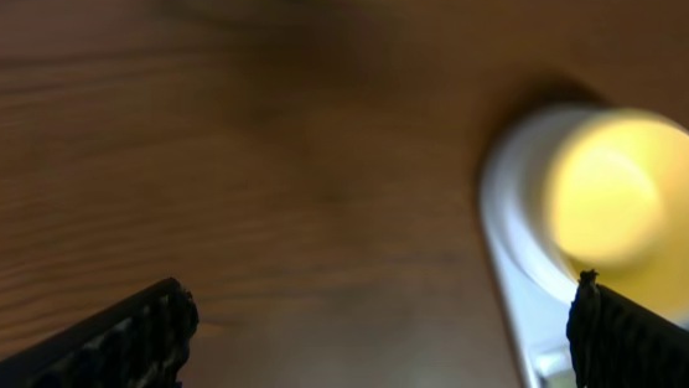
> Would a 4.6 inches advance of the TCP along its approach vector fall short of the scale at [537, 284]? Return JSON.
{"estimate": true}
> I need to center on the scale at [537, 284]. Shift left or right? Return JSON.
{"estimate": "right"}
